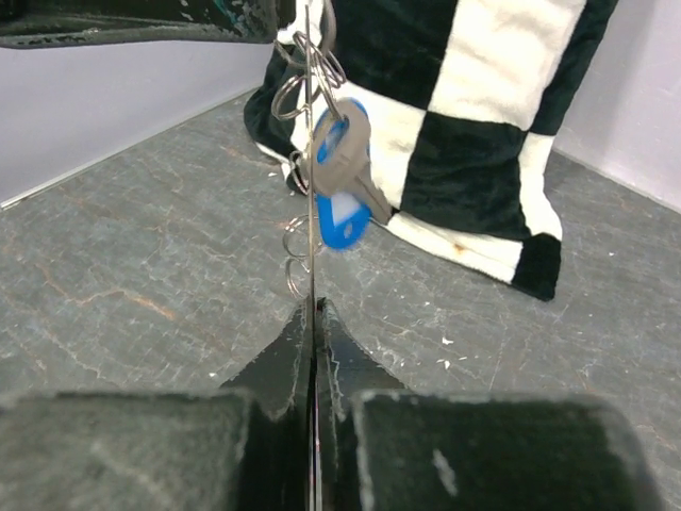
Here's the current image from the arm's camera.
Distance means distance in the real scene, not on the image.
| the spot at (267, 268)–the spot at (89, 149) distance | 0.38m. |
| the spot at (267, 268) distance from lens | 0.51m. |
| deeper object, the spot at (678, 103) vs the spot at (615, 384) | The spot at (678, 103). |
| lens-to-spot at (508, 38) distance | 0.44m. |
